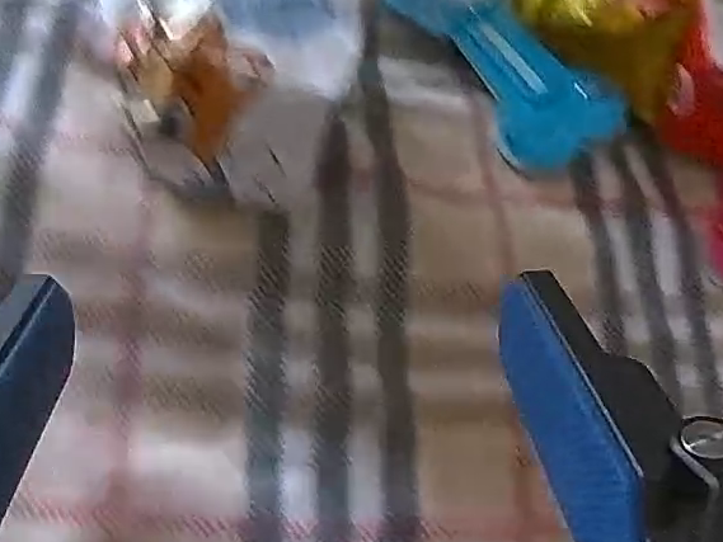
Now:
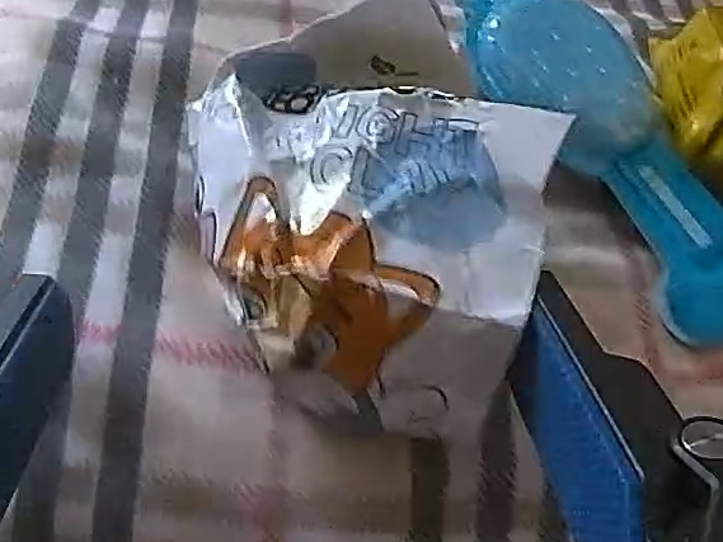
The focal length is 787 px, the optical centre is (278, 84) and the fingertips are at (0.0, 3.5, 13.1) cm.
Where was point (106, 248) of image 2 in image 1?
[18, 65]
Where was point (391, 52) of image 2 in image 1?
out of view
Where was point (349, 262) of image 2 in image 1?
[204, 47]
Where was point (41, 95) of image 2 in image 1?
out of view
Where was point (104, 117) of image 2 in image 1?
out of view
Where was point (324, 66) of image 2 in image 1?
out of view
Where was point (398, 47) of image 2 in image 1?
out of view
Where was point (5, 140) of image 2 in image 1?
out of view
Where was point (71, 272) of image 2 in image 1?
out of view
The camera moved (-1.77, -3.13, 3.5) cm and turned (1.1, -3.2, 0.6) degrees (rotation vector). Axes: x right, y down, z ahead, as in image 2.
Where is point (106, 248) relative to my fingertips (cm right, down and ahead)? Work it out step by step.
In image 1: (18, 65)
Lens distortion: small
Corrected for the turn = (18, 65) rotated by (-1.1, 3.2, -0.6) degrees = (66, 83)
Shift in y = 83 − 248 = -165 px
Pixels from centre = 83 − 84 = -1 px
Depth = (focal length × move down − pixels from centre × move ahead) / shift = (787 × (-3.13) − (-1) × 3.5) / (-165) = (-2463.31 − (-3.5)) / (-165) = -2459.81 / (-165) = 14.9 cm
Right of the camera ≈ -3.4 cm
Down from the camera ≈ 3.2 cm
From the fingertips = (right, down, depth) − fingertips = (-3.4, 3.2, 14.9) − (0.0, 3.5, 13.1) = (-3.4, -0.3, 1.8) cm
Is that point where the fingertips would close? no
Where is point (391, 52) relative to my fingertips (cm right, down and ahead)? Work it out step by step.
In image 1: out of view, so can't triangulate
Depth by eye ≈ 14.0 cm
Right of the camera = (x − centre x) × depth / focal length = (391 − 278) × 14.0 / 787 = 2.0 cm
Down from the camera = (y − centre y) × depth / focal length = (52 − 84) × 14.0 / 787 = -0.6 cm
From the fingertips = (right, down, depth) − fingertips = (2.0, -0.6, 14.0) − (0.0, 3.5, 13.1) = (2.0, -4.1, 0.9) cm
Is that point where the fingertips would close? no
